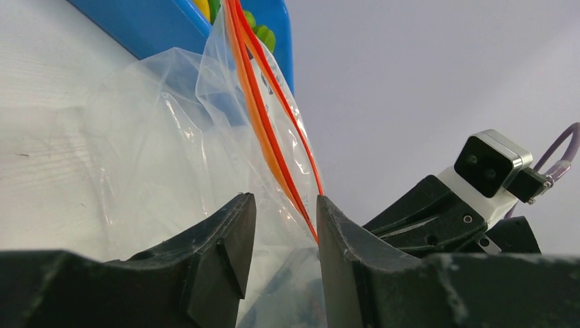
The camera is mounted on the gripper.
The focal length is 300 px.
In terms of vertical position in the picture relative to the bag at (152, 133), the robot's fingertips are further down.
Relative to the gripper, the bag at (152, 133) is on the left.
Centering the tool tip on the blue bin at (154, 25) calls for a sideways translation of 14.6 cm left.
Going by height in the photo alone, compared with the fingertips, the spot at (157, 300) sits lower.
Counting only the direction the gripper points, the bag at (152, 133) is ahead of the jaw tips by 18.2 cm.
